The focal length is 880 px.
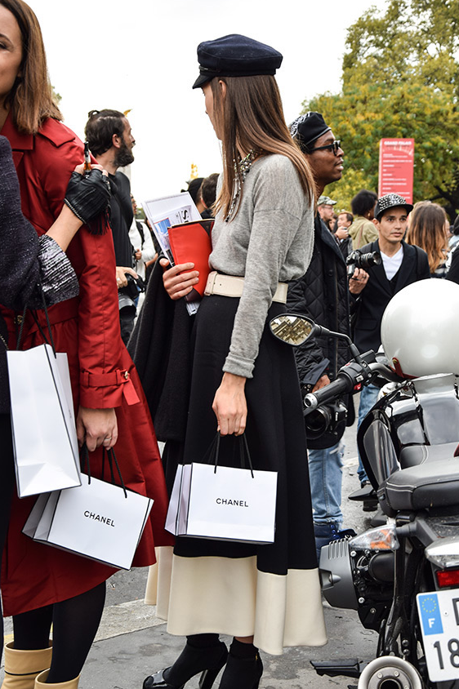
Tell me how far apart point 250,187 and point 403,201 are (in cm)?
358

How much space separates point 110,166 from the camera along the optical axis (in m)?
5.29

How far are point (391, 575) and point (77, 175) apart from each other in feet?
4.54

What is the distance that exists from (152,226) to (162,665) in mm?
1659

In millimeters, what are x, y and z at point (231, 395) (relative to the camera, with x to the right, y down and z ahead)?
(6, 155, 2662)

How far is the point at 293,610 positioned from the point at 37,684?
32.3 inches

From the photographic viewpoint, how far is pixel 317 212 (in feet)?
12.1

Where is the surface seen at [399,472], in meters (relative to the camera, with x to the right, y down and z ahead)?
(0.42, 0.31, 2.16)

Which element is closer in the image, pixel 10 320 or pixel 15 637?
pixel 10 320

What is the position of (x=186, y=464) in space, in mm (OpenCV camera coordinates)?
(-134, 376, 2749)

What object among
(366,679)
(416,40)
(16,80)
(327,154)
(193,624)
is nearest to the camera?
(366,679)

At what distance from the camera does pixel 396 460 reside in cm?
262

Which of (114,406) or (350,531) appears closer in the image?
(114,406)

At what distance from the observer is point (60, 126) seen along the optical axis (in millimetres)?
2501

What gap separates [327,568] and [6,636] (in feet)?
4.99

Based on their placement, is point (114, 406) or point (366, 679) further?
point (114, 406)

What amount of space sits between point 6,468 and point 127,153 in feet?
11.5

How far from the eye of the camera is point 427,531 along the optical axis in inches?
79.7

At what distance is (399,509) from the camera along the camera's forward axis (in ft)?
6.87

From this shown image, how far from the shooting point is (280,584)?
2742mm

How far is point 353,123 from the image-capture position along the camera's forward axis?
108 feet

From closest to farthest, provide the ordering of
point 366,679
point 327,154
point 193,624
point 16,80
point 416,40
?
point 366,679, point 16,80, point 193,624, point 327,154, point 416,40

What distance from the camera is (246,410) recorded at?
2695mm
